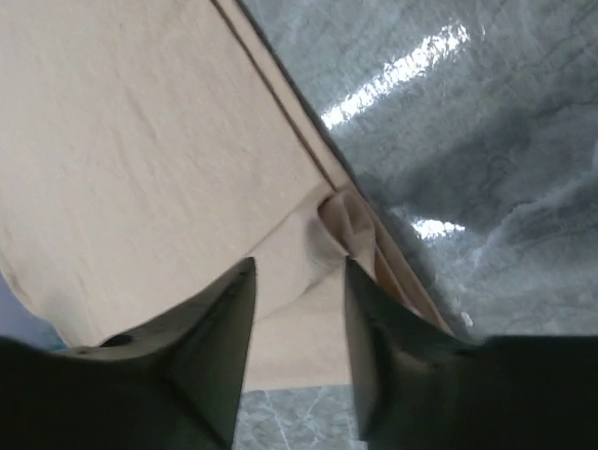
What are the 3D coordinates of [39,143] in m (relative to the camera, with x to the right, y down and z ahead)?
(-0.216, -0.068, 0.339)

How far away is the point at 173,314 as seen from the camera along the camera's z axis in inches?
3.72

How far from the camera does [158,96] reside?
0.215m

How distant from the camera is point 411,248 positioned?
6.38 inches

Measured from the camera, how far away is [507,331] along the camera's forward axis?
6.04 inches

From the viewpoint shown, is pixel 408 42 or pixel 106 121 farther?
pixel 106 121

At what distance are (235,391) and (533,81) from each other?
121mm

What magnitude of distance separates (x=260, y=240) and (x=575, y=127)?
0.502ft

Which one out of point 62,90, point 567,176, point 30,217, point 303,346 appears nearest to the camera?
point 567,176

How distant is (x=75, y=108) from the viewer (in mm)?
275

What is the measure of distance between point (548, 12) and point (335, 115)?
0.246ft

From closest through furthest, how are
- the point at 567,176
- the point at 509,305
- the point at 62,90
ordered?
the point at 567,176
the point at 509,305
the point at 62,90

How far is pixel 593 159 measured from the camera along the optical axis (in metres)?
0.110

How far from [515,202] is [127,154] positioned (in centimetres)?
22.8

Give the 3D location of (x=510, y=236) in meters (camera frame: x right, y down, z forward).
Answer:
(0.072, 0.004, 0.135)

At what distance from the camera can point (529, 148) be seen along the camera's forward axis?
119mm

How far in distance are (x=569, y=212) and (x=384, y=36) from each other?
0.081 m

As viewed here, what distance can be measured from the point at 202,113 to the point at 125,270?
212 mm

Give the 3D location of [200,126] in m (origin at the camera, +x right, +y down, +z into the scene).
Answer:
(-0.050, -0.050, 0.206)

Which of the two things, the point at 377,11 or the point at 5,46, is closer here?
the point at 377,11

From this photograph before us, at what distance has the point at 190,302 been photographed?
4.04 inches

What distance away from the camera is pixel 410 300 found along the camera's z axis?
0.171 metres

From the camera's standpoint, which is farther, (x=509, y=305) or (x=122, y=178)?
(x=122, y=178)
